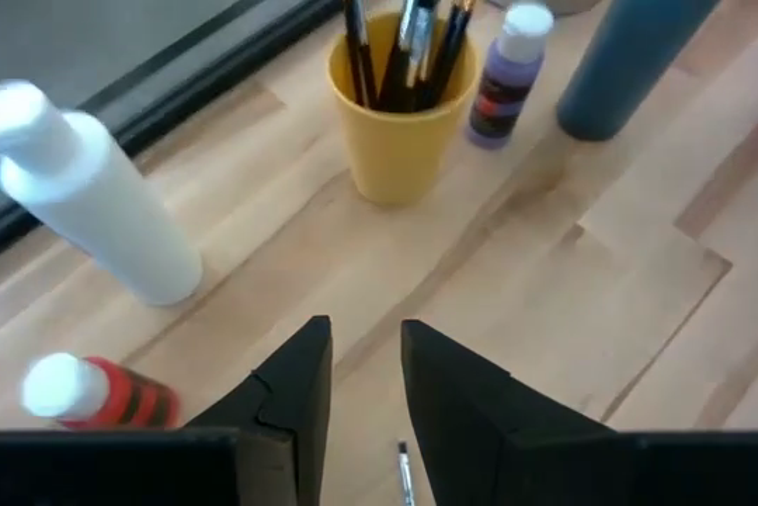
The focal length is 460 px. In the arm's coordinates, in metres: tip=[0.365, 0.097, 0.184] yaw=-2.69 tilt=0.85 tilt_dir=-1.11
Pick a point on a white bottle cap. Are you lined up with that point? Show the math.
White bottle cap: pixel (528, 23)
Spot straight below the gripper: (346, 436)
Offset right in the picture ≈ 0.101 m
Offset up in the picture ≈ 0.199 m
Picture right, in the arm's axes = (cos(yaw), sin(yaw)) = (cos(-2.69), sin(-2.69)) = (-0.900, -0.436)
Picture up, in the arm's axes = (-sin(yaw), cos(yaw)) = (0.436, -0.900)
Move = offset right * picture right + offset up * picture up = 0.101 * (-0.900, -0.436) + 0.199 * (0.436, -0.900) = (-0.004, -0.223) m
Target = tip + move = (0.365, 0.097) + (-0.004, -0.223) = (0.361, -0.126) m
Length of the move = sqrt((-0.004)^2 + (-0.223)^2) = 0.223 m
Lined up (within 0.02 m)? 0.223 >= 0.02, so no
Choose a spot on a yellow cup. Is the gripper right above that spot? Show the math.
Yellow cup: pixel (397, 142)
Spot straight below the gripper: (346, 436)
Offset right in the picture ≈ 0.027 m
Offset up in the picture ≈ 0.135 m
Picture right, in the arm's axes = (cos(yaw), sin(yaw)) = (cos(-2.69), sin(-2.69)) = (-0.900, -0.436)
Picture up, in the arm's axes = (-sin(yaw), cos(yaw)) = (0.436, -0.900)
Move = offset right * picture right + offset up * picture up = 0.027 * (-0.900, -0.436) + 0.135 * (0.436, -0.900) = (0.035, -0.133) m
Target = tip + move = (0.365, 0.097) + (0.035, -0.133) = (0.400, -0.036) m
Length of the move = sqrt(0.035^2 + (-0.133)^2) = 0.138 m
Lined up (within 0.02 m)? 0.138 >= 0.02, so no
